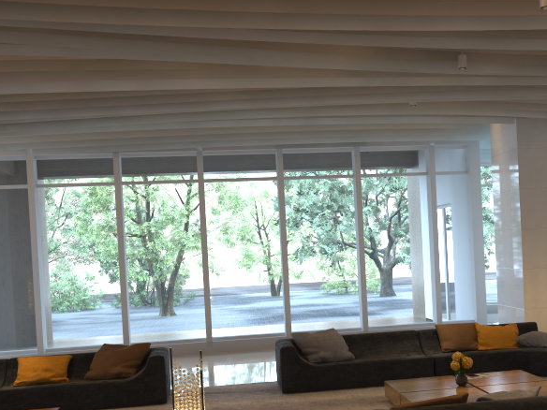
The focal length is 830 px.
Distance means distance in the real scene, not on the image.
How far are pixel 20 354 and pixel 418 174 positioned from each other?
7523 millimetres

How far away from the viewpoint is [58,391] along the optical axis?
31.6 feet

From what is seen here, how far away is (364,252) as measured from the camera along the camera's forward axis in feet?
49.2

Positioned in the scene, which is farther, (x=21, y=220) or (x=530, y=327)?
(x=21, y=220)

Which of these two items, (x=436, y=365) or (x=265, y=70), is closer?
(x=265, y=70)

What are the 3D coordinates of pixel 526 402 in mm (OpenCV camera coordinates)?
(1796, 1402, 5677)

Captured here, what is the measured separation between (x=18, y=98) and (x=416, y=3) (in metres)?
5.67

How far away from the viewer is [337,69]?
30.0ft

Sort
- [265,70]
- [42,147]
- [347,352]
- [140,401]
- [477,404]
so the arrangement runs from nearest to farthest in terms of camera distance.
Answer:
1. [477,404]
2. [265,70]
3. [140,401]
4. [347,352]
5. [42,147]

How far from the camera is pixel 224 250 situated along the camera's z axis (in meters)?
14.8

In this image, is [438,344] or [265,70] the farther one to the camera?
[438,344]

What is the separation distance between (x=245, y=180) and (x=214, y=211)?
0.77 meters

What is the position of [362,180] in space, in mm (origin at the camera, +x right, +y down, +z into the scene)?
(1605, -452, 15080)

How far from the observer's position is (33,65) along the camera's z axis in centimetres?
890

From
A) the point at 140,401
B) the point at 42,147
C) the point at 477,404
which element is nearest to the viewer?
the point at 477,404

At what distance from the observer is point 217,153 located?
1485 centimetres

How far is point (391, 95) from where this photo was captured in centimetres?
1019

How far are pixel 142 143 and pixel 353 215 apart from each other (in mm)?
3848

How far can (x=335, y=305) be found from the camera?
587 inches

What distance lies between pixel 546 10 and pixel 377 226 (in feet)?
28.0

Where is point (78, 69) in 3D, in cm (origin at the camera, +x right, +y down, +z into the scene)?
(-196, -136, 891)

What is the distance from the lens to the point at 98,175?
1477cm

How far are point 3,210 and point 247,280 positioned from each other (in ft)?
13.8
